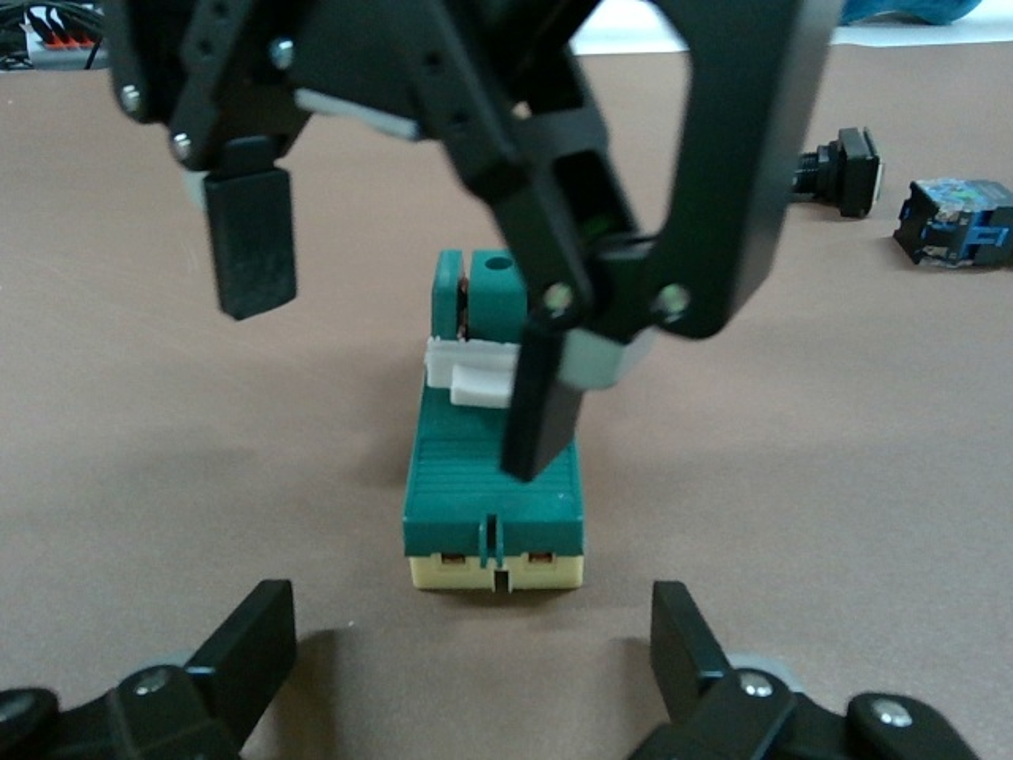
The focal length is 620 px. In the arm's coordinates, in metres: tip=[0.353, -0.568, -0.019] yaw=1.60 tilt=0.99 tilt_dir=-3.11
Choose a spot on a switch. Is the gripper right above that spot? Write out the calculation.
Switch: at (494, 491)
Spot straight below the gripper: (472, 618)
Error right in the image ≈ 0.007 m
Error up in the image ≈ 0.009 m
Image right, in the arm's axes = (cos(yaw), sin(yaw)) = (cos(1.60), sin(1.60)) = (-0.029, 1.000)
Image up, in the arm's axes = (-sin(yaw), cos(yaw)) = (-1.000, -0.029)
Move = error right × image right + error up × image up = 0.007 × (-0.029, 1.000) + 0.009 × (-1.000, -0.029) = (-0.009, 0.007) m
New position = tip + move = (0.353, -0.568) + (-0.009, 0.007) = (0.344, -0.561) m
Distance to move = √((-0.009)² + 0.007²) = 0.011 m
Lined up (within 0.02 m)? 0.011 < 0.02, so yes
